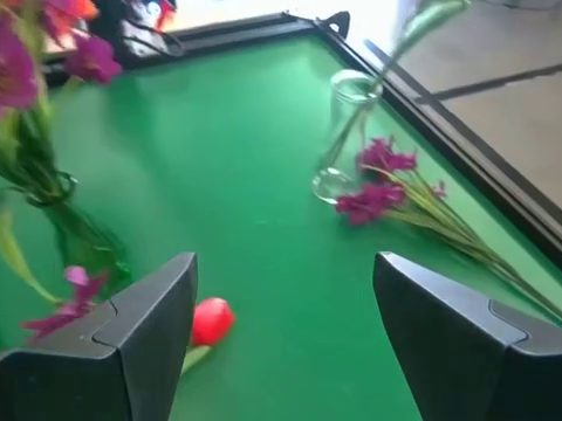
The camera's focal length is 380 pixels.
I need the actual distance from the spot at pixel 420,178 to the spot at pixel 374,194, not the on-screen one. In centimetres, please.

About 7.6 cm

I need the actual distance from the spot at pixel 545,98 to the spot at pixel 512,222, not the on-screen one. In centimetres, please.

About 211.2 cm

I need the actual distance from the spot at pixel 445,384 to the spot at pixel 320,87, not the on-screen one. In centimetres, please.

About 57.7 cm

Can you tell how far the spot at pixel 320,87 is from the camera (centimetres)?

About 60.5 cm

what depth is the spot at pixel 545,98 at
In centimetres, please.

About 210.1 cm

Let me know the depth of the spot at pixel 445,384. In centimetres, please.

About 7.6 cm

